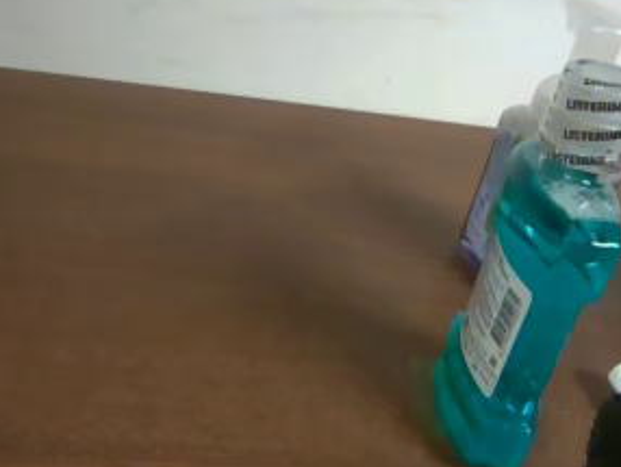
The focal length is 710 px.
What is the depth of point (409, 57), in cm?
61.2
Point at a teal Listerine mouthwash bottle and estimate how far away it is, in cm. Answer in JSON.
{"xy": [556, 213], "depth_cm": 25.9}
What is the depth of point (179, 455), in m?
0.292
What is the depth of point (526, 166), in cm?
27.7
